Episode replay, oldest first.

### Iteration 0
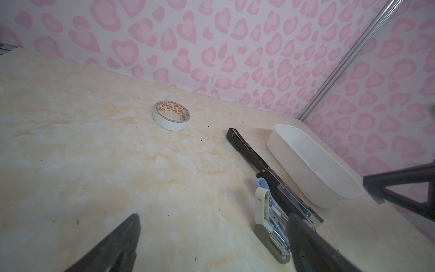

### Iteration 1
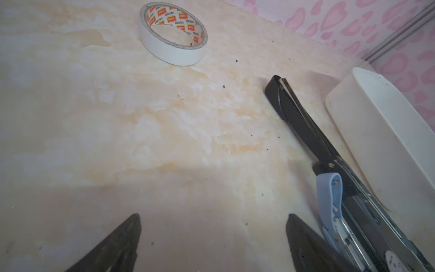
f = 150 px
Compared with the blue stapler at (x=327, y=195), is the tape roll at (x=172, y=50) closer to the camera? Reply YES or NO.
NO
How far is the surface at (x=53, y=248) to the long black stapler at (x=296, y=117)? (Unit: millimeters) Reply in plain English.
Approximately 275 millimeters.
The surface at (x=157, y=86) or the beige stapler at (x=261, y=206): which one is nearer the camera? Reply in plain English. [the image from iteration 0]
The beige stapler at (x=261, y=206), it seems.
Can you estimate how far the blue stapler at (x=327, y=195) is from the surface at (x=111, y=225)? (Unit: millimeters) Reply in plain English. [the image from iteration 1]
204 millimeters or so.
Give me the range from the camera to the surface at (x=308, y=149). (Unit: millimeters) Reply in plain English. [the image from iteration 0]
That's 506 millimeters.
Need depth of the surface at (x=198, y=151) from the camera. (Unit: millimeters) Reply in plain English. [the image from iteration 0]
I'd say 350 millimeters.
